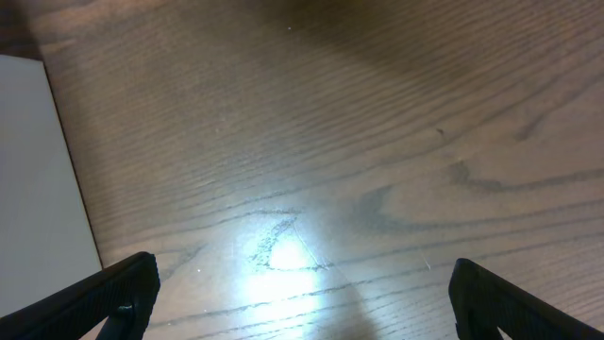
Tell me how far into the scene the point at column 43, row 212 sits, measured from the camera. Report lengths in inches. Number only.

8.3

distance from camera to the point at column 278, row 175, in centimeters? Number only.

23.8

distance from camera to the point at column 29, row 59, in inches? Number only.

8.7

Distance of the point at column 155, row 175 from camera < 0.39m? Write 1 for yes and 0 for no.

1

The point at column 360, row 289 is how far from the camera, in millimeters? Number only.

254

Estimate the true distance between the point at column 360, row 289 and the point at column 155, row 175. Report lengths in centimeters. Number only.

19.1

